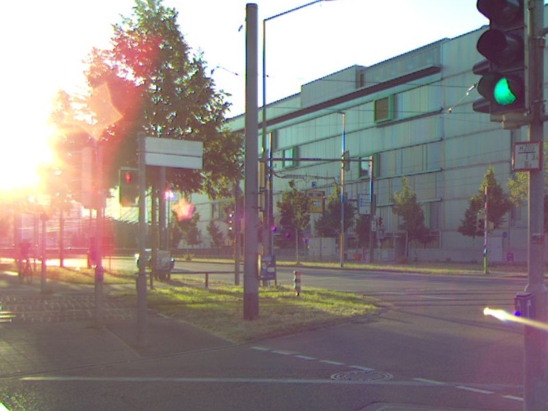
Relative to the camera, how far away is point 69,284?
81.2 ft

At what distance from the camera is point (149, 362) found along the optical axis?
964cm

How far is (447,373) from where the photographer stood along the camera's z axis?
806cm

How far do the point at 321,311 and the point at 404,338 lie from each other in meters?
3.53

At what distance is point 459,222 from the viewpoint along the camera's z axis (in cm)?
7322

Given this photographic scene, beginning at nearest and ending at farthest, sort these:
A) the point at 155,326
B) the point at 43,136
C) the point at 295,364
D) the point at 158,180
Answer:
the point at 295,364 → the point at 155,326 → the point at 158,180 → the point at 43,136

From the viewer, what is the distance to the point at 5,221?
78.4 m

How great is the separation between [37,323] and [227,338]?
13.3ft

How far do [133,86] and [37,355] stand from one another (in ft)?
79.4

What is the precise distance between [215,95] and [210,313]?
21.9 meters

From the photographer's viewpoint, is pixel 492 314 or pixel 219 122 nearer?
pixel 492 314

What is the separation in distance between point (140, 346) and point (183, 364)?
2175 mm

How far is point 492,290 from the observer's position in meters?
20.0

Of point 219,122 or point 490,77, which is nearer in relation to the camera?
point 490,77

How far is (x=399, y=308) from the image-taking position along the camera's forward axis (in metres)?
15.7

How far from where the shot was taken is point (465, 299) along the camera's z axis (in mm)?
17438

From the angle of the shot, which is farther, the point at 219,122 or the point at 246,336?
the point at 219,122

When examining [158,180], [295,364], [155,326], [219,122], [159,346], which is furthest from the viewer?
[219,122]

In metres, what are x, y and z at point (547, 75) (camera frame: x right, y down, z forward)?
(1.82, -0.83, 4.56)

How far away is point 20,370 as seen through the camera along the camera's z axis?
9.39 metres

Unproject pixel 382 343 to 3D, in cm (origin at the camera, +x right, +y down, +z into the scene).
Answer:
(172, 210, 1083)

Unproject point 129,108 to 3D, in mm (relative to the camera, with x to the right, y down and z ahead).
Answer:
(-6517, -4192, 32914)

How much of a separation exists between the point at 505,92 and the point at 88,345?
8.67 m
